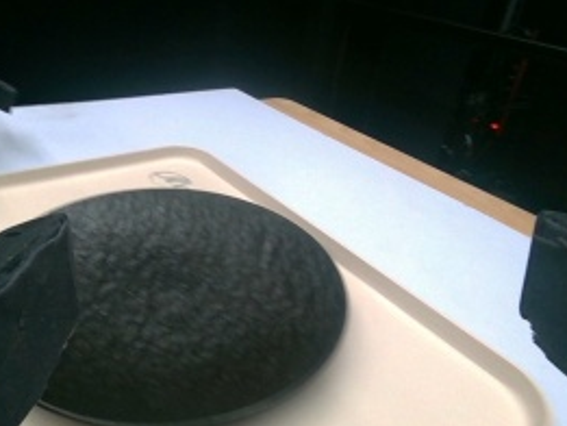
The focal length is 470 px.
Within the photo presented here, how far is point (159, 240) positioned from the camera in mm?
322

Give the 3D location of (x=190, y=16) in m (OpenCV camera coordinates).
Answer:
(-0.216, -0.454, 1.065)

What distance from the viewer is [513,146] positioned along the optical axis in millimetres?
1836

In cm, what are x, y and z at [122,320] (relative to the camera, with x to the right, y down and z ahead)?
(-9.0, 6.0, 25.9)

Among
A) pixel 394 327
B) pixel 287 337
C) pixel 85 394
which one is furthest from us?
pixel 394 327

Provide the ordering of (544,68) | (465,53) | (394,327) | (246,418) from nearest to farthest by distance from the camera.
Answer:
(246,418)
(394,327)
(465,53)
(544,68)

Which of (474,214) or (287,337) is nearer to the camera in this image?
(287,337)

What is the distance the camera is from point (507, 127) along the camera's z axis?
6.083 ft

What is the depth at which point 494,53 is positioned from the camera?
1.76 m

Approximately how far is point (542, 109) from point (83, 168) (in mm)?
1708

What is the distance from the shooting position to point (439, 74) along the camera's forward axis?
1.48m

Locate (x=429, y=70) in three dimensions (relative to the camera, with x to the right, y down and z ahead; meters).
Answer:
(0.453, -0.446, 1.488)

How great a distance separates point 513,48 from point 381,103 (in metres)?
0.52

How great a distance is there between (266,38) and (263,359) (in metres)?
1.20

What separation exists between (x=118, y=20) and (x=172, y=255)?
31.19 inches

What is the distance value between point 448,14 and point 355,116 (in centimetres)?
41.9

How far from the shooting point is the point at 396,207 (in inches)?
17.72

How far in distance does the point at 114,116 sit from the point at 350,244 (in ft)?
1.10

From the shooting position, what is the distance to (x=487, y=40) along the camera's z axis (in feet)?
3.75

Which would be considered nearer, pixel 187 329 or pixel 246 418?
pixel 246 418

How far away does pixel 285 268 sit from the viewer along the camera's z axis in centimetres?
30.8

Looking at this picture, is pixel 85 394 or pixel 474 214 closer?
pixel 85 394

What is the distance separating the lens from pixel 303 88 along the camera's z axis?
4.912 ft
